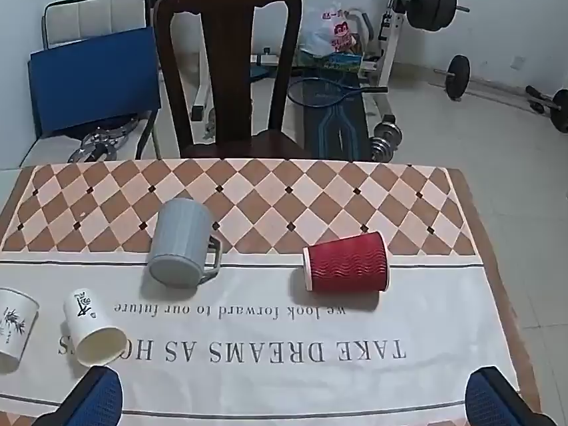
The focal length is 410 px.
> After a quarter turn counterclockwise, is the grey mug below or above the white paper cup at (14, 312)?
above
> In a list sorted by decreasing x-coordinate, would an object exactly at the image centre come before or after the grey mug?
before
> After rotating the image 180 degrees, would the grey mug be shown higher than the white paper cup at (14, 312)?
no
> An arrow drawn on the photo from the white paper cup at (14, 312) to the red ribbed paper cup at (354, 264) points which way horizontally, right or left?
right
